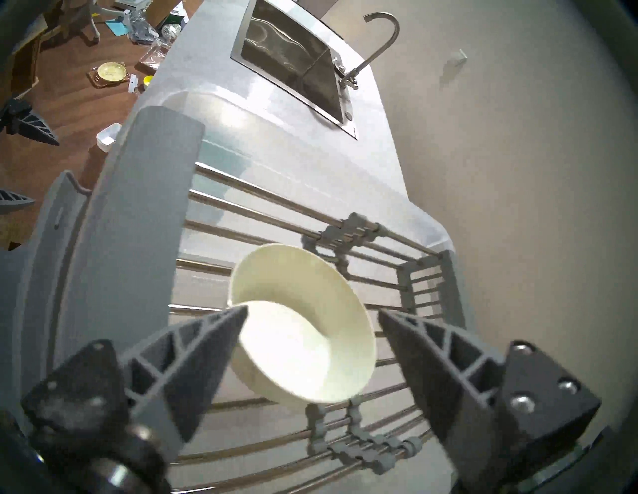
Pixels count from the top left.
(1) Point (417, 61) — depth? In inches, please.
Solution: Approximately 48.2 in.
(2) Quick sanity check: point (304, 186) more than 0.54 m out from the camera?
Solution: No
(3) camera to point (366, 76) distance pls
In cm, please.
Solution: Point (366, 76) sits about 112.0 cm away.
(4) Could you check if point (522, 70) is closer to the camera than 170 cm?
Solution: Yes
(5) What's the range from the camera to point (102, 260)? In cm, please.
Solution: Looks like 8.8 cm.
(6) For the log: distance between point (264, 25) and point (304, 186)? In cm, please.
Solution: It's about 79.3 cm.
